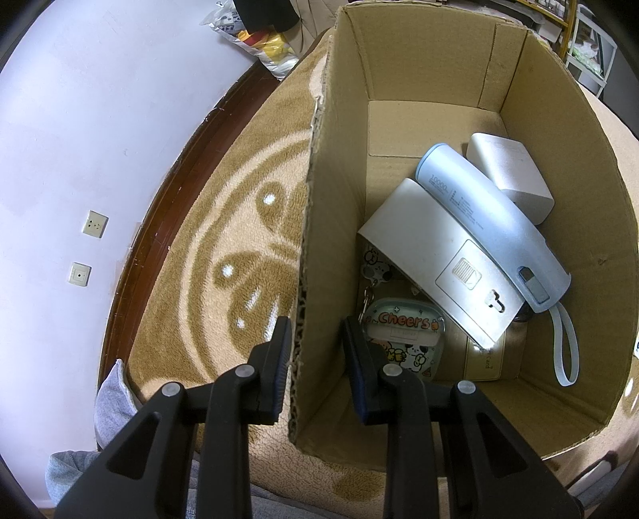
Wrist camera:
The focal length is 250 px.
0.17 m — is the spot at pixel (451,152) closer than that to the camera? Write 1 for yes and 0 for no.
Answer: 1
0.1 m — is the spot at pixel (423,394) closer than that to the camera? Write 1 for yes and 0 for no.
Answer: 1
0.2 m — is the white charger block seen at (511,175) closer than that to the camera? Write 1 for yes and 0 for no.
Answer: 1
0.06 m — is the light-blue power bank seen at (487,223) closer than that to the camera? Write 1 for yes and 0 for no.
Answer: 0
